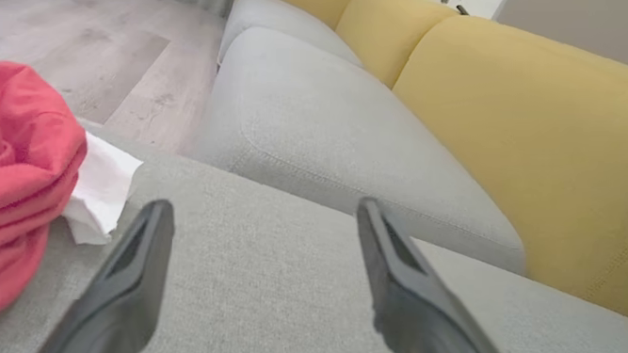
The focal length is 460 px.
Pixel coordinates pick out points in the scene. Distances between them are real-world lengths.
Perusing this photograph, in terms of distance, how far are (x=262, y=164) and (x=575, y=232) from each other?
555mm

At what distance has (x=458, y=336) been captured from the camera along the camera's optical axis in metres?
0.072

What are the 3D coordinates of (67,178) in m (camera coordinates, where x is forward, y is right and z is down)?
(0.232, -0.131, 0.001)

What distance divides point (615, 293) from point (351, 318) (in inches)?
25.56

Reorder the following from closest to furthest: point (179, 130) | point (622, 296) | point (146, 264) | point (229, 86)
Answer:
point (146, 264)
point (622, 296)
point (229, 86)
point (179, 130)

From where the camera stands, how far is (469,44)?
1.392 metres

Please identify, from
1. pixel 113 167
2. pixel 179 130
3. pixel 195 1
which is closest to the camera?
pixel 113 167

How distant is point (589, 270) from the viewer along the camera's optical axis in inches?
31.20

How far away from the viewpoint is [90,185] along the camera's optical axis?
277 mm

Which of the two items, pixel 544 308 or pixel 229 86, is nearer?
pixel 544 308

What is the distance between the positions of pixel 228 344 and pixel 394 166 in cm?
57.4

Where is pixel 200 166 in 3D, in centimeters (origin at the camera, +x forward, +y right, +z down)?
(45.2, -11.4, -1.1)

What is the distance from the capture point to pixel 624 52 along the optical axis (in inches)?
50.20

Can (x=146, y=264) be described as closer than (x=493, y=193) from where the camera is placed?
Yes

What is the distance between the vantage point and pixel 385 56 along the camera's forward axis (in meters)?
1.913

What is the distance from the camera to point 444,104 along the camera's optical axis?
1375 millimetres

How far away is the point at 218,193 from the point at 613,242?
67.7 cm

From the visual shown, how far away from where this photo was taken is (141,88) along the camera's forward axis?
5.217 ft

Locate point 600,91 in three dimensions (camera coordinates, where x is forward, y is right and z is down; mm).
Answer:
(912, 534, -159)

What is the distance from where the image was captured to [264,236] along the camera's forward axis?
0.369 meters

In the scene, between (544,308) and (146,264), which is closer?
(146,264)

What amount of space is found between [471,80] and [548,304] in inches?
34.89

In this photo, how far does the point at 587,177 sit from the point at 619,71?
25.6 centimetres
